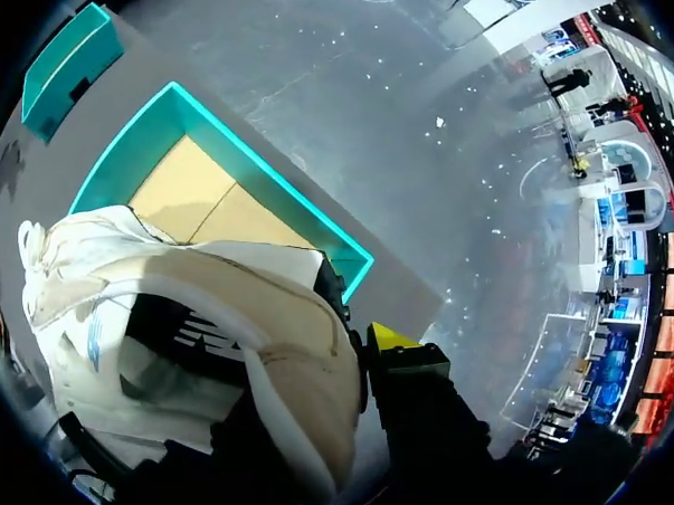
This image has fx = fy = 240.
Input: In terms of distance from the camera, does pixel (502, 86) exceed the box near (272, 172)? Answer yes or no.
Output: Yes.
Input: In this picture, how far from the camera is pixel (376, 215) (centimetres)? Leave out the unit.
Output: 45.7
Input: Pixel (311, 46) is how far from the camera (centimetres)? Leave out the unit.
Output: 39.9
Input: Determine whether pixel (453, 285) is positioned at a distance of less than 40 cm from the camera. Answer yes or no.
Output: No.
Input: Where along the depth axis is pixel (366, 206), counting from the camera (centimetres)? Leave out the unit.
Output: 44.9
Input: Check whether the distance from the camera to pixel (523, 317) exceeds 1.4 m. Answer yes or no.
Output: No.
